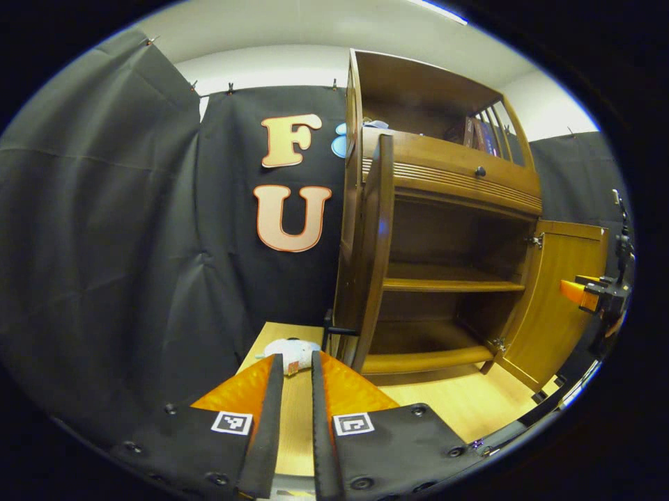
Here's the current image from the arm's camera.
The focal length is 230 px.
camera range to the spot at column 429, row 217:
77.1 centimeters
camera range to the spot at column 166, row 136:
57.5 centimeters
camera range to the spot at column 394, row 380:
57.3 centimeters
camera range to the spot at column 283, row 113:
85.4 centimeters
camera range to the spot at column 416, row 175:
42.1 centimeters
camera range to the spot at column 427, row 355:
60.3 centimeters
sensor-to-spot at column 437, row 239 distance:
79.0 centimeters
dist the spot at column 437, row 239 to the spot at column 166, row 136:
114.7 centimeters
